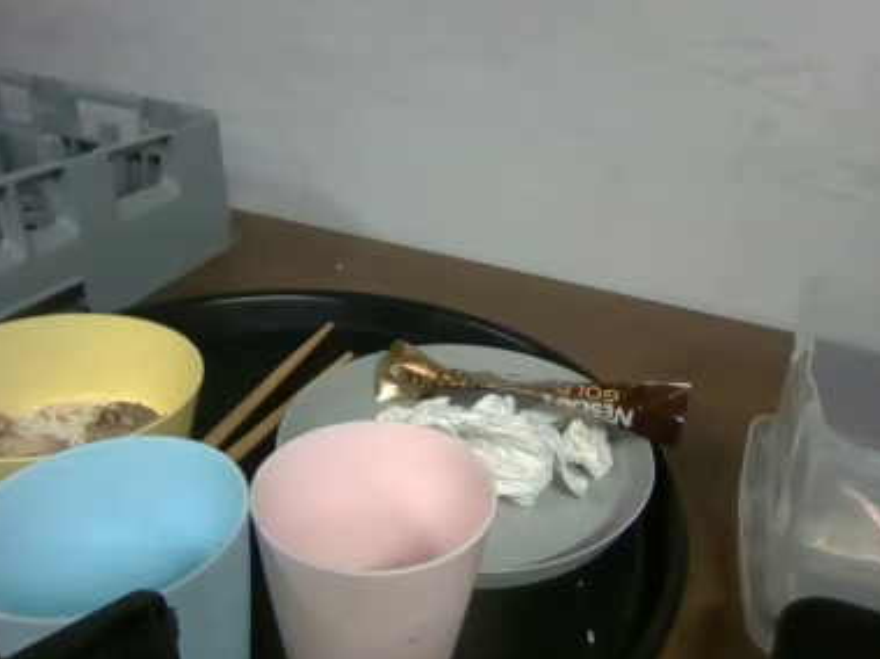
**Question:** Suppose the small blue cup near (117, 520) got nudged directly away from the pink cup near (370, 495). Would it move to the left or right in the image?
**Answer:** Left.

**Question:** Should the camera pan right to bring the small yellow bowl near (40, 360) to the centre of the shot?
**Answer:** No.

